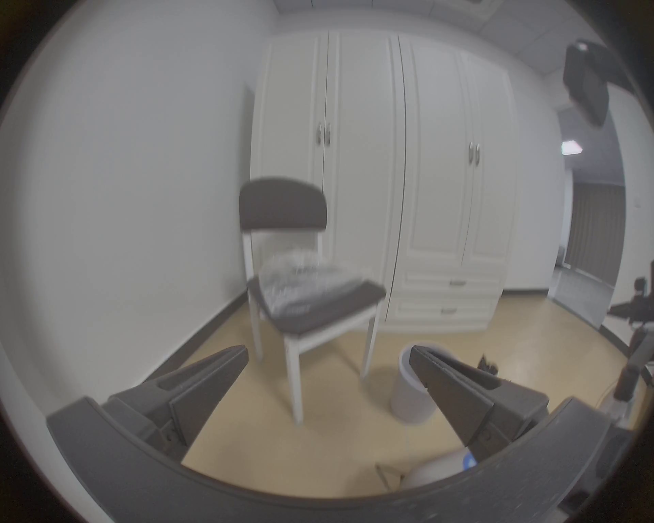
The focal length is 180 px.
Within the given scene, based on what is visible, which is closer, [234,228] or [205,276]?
[205,276]

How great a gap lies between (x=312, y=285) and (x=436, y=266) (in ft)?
2.466

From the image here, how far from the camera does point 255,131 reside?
29.87 inches

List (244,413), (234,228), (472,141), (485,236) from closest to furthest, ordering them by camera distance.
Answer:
1. (244,413)
2. (472,141)
3. (485,236)
4. (234,228)

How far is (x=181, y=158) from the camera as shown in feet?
1.922

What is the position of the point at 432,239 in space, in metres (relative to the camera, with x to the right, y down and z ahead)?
(0.542, -0.118, 0.829)

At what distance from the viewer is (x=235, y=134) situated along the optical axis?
0.916 m

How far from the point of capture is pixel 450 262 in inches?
33.38

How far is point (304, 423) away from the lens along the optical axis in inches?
18.91

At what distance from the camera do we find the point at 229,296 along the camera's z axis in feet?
3.521

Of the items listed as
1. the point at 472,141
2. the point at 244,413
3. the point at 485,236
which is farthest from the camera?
the point at 485,236

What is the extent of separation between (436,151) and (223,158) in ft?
3.854

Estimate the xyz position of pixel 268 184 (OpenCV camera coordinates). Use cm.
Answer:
(-22.0, -29.3, 60.8)

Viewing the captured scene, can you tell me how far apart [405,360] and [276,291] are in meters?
0.519

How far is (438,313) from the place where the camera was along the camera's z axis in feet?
3.079

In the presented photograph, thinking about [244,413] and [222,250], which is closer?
[244,413]

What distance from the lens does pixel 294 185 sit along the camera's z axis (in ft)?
2.215

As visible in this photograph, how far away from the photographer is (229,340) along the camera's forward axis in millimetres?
858

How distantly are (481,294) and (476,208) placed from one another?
1.734ft

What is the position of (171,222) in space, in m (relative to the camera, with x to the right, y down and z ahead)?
(-0.684, -0.176, 0.609)

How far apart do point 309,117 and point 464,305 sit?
137.1cm

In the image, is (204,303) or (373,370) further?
(204,303)

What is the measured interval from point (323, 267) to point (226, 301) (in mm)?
816
